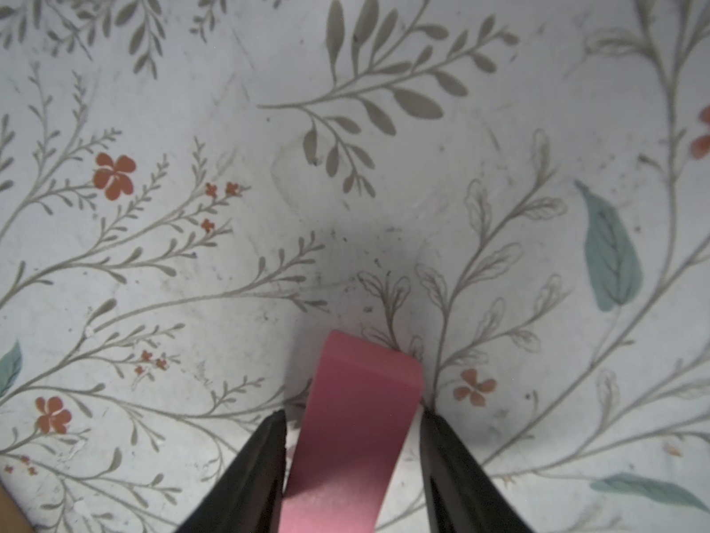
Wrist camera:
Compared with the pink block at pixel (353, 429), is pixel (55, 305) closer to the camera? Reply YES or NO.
NO

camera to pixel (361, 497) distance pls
8.8cm

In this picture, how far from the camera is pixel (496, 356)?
9.1cm

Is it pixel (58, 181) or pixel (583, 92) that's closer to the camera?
pixel (583, 92)

